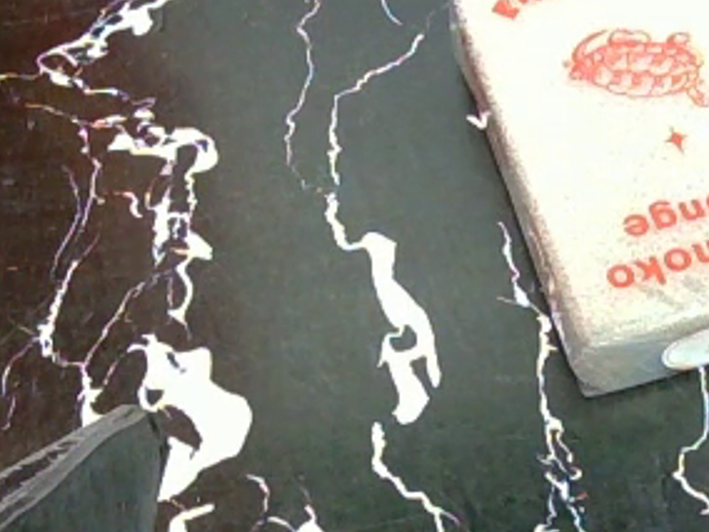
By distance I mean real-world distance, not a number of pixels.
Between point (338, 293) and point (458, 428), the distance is 47 mm.
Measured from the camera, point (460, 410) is 222 mm away.
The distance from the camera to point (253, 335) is 241 mm.
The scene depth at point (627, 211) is 210 mm.
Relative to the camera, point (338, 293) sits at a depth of 243 mm.
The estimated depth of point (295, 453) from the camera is 224 mm.
